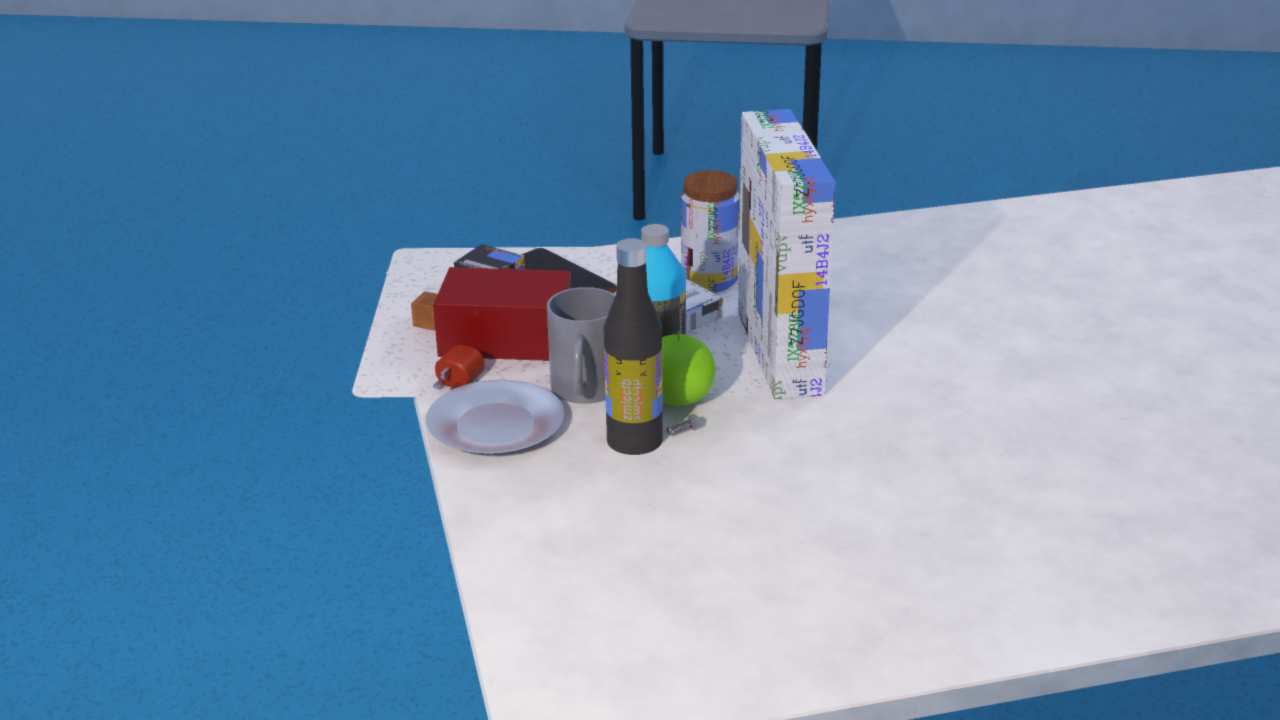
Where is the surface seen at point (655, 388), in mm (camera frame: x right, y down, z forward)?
(16, 29, 1721)

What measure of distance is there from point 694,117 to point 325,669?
2.253 m

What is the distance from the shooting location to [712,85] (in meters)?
4.555

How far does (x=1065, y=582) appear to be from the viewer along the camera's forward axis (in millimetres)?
1555

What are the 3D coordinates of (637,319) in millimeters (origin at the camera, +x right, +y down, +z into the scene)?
(-3, -41, 1677)

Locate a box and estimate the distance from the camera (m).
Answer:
[497,311], 1.894 m

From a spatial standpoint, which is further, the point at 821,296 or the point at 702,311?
the point at 702,311

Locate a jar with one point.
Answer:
(710, 229)

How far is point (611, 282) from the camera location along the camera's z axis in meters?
2.071

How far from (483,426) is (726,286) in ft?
1.362

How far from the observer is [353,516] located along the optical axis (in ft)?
9.265

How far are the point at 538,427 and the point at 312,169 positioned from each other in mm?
2474

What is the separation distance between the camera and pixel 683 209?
6.638 feet

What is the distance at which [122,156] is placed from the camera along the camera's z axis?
164.54 inches

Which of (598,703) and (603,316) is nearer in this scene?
(598,703)

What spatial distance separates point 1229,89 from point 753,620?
3.455 meters

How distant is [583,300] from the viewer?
6.108ft

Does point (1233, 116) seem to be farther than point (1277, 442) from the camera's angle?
Yes

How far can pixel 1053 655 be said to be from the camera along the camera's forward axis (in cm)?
146.6
